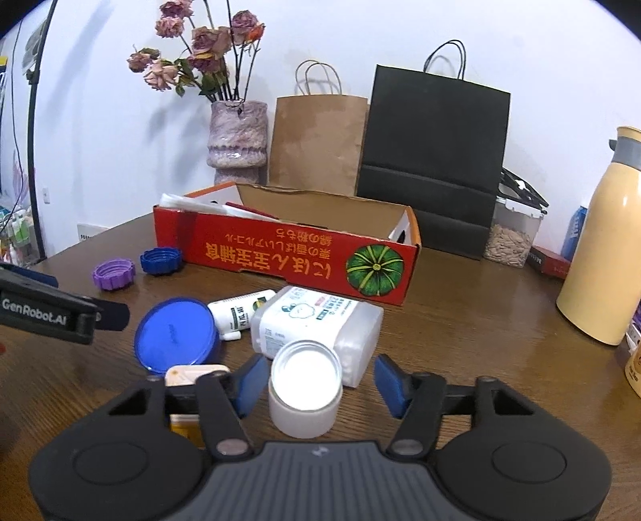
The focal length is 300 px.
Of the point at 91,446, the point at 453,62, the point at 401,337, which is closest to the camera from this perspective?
the point at 91,446

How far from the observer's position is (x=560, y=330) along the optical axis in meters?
0.301

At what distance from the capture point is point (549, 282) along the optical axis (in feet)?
1.465

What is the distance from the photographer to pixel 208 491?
0.041 m

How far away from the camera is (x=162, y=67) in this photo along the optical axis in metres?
0.402

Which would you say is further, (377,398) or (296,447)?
(377,398)

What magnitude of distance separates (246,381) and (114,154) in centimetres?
107.5

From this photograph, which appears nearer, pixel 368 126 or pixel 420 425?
pixel 420 425

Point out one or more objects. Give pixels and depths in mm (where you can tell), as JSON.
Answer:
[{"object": "white tube", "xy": [240, 311], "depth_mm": 233}, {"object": "small white jar", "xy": [305, 391], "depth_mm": 140}, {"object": "clear rectangular container", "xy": [321, 321]}]

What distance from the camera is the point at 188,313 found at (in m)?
0.204

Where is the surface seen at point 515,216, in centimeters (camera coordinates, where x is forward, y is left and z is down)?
(45.4, -35.7, -13.5)

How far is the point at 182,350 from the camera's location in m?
0.182

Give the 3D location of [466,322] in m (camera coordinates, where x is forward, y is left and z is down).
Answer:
(0.300, -0.159, 0.037)

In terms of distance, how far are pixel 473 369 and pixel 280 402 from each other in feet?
0.598

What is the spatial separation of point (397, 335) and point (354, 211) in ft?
0.952

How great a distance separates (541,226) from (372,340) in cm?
59.6

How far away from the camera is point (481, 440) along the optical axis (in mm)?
53

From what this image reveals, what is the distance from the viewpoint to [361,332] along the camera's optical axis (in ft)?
0.635
